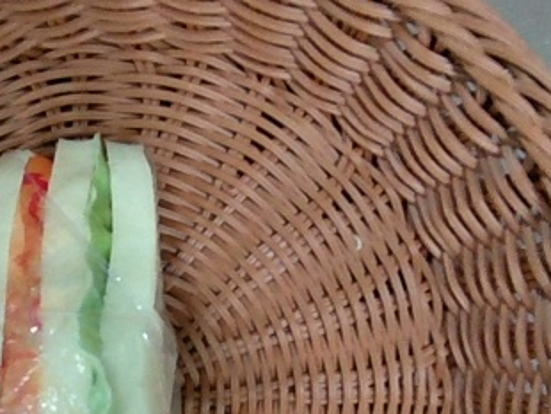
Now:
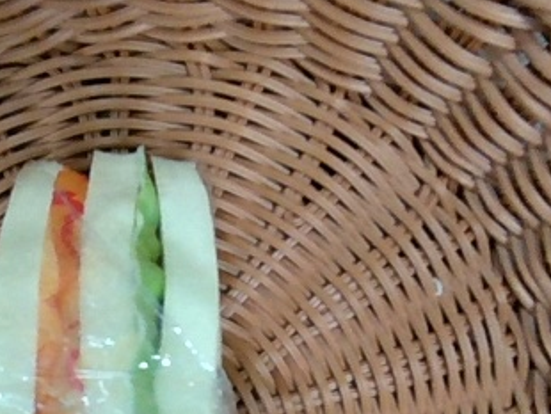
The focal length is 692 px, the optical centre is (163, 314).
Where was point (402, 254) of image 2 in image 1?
[325, 216]
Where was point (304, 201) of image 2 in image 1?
[239, 174]
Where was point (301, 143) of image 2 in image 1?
[234, 124]
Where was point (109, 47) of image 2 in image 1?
[69, 50]
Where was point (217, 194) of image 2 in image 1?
[164, 171]
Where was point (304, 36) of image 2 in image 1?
[229, 34]
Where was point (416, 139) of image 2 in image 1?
[333, 116]
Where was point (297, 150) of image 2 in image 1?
[231, 131]
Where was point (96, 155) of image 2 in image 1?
[60, 143]
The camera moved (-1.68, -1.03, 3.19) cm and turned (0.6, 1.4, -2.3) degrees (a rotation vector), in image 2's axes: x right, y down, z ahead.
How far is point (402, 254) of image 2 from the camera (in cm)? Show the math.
Same point in image 1: (325, 216)
Lens distortion: small
Corrected for the turn = (325, 216) rotated by (-0.6, -1.4, 2.3) degrees = (311, 230)
Disparity in x = 311 − 402 = -91 px
Pixels from centre = 311 − 163 = 148 px
Depth = (focal length × move right − pixels from centre × move ahead) ÷ disparity = (692 × (-1.68) − 148 × 3.19) ÷ (-91) = (-1162.56 − 472.12) ÷ (-91) = -1634.68 ÷ (-91) = 18.0 cm
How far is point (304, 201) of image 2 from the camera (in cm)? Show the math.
Same point in image 1: (239, 174)
Lens distortion: small
Corrected for the turn = (239, 174) rotated by (-0.6, -1.4, 2.3) degrees = (227, 185)
Disparity in x = 227 − 304 = -77 px
Pixels from centre = 227 − 163 = 64 px
Depth = (focal length × move right − pixels from centre × move ahead) ÷ disparity = (692 × (-1.68) − 64 × 3.19) ÷ (-77) = (-1162.56 − 204.16) ÷ (-77) = -1366.72 ÷ (-77) = 17.7 cm
